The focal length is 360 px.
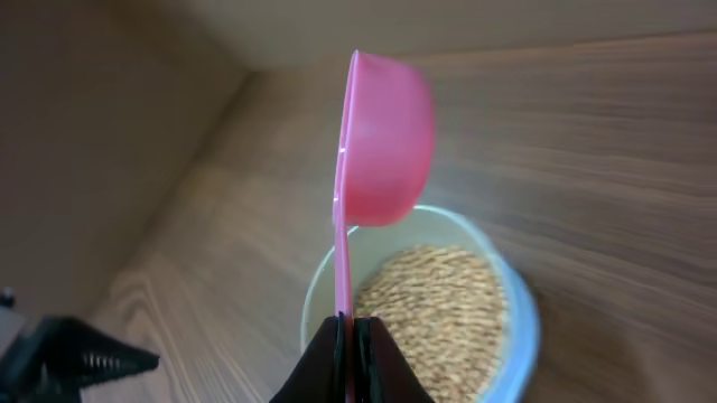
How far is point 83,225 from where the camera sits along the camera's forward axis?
78.2 cm

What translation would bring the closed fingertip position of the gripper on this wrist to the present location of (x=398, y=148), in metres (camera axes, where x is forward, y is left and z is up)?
(0.031, -0.015, 0.053)

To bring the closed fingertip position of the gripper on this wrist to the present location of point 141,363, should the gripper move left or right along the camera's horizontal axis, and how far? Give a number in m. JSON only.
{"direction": "left", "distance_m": 0.172}

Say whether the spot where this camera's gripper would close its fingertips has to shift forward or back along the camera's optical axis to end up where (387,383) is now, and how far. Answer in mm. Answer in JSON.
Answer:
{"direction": "back", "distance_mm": 35}

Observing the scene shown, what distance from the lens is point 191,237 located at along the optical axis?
0.713 meters

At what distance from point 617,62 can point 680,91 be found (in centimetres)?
6.7

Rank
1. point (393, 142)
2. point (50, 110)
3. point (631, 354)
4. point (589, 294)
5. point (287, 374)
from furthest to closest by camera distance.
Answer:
point (50, 110) → point (287, 374) → point (589, 294) → point (631, 354) → point (393, 142)

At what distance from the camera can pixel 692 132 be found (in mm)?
292

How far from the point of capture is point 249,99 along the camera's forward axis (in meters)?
0.872

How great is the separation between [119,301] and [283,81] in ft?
1.948

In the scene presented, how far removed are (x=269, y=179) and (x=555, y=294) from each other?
0.482 meters

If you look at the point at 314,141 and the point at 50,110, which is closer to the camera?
the point at 314,141

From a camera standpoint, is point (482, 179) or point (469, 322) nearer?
point (469, 322)

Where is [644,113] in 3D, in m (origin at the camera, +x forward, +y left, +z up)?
(0.321, -0.259, 0.078)

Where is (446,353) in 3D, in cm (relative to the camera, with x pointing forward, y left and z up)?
(27.2, -6.9, -11.5)

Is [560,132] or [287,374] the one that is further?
[287,374]

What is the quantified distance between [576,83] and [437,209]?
232 millimetres

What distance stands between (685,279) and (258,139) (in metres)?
0.676

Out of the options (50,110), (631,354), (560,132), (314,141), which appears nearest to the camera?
(631,354)

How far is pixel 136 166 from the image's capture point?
818 mm

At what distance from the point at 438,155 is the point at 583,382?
26.7 centimetres

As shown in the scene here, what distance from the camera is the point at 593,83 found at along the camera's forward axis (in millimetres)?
364

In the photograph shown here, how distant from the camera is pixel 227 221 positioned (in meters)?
0.659

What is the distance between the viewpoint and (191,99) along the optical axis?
85.9 cm

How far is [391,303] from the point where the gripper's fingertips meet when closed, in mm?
231

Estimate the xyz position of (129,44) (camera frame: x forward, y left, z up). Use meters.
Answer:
(0.757, 0.474, 0.329)

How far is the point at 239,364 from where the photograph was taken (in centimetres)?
47.1
